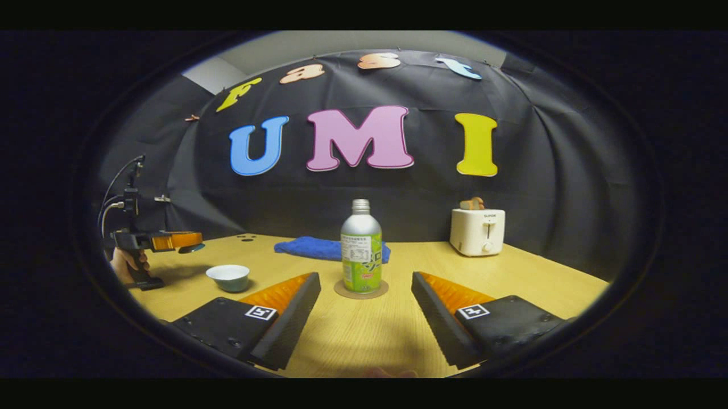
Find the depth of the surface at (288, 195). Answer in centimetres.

65.9 centimetres.

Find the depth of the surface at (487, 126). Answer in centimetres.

48.2 centimetres.

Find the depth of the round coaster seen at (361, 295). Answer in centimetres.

28.9 centimetres.

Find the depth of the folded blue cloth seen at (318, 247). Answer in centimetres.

52.4 centimetres.

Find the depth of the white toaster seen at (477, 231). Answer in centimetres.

42.3 centimetres.

